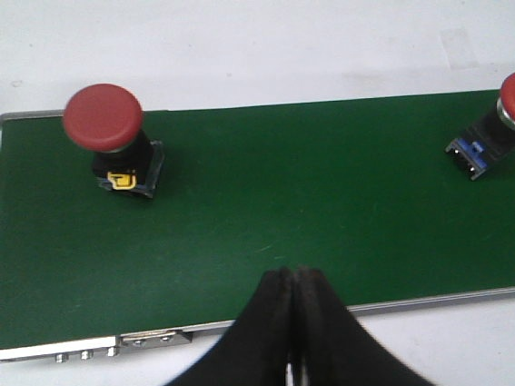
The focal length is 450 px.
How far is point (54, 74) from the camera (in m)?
0.393
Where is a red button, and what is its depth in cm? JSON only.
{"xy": [103, 113], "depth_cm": 22.4}
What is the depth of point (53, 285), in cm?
26.6
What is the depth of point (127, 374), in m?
0.317
